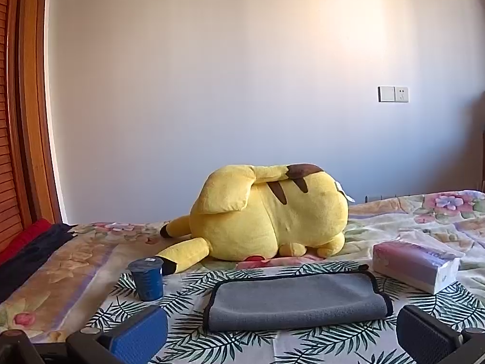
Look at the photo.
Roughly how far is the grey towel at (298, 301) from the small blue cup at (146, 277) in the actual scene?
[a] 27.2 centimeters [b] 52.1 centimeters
[a]

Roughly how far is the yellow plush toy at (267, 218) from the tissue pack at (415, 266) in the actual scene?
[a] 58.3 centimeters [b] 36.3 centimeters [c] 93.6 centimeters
[b]

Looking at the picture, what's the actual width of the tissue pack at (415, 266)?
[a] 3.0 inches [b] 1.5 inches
[a]

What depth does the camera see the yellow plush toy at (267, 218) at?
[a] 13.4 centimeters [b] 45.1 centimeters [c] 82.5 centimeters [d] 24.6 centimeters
[c]

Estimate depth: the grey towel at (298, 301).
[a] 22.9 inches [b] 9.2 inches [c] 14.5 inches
[a]

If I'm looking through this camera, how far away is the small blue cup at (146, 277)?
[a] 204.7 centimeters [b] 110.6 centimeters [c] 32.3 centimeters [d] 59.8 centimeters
[d]

